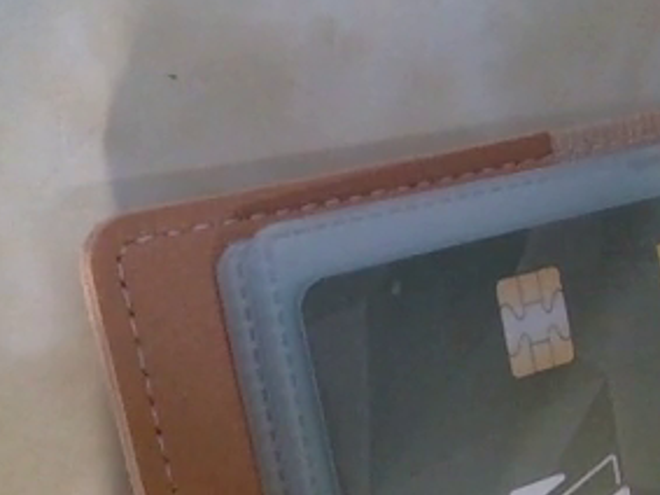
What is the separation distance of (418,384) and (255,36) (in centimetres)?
4.2

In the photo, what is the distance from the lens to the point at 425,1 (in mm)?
112

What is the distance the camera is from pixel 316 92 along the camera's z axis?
10.5 centimetres

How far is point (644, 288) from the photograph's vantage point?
0.108 meters

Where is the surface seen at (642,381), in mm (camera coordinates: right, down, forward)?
(37, 16, 108)

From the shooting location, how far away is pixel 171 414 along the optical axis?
9.0 cm

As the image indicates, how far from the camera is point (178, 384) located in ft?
0.297

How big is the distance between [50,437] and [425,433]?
0.127 ft

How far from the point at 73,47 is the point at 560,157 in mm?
58

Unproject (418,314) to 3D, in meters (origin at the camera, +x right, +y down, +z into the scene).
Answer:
(0.009, 0.007, 0.097)

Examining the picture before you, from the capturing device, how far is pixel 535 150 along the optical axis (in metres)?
0.115

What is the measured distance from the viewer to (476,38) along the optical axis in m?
0.114

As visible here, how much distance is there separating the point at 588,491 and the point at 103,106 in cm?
6.8

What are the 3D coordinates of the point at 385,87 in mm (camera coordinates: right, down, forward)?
(7, -19, 109)

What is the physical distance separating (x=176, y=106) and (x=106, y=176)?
1.1cm

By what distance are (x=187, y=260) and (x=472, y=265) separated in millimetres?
31

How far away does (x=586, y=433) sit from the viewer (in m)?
0.104

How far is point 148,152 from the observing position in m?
0.097
